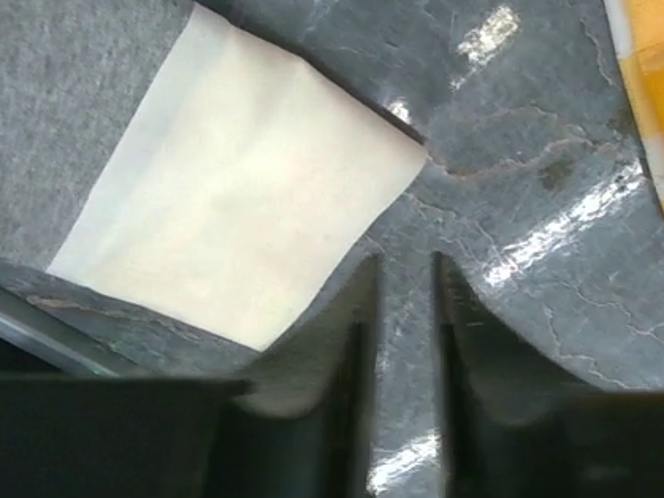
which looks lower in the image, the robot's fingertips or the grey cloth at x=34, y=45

The robot's fingertips.

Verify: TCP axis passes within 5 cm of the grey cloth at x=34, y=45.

No.

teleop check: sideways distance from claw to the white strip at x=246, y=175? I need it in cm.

4.5 cm to the left.

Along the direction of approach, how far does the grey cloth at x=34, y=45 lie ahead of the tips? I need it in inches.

Around 1.5 in.

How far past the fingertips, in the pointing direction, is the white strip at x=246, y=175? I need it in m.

Around 0.035 m.

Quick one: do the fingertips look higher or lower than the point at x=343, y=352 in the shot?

Higher.

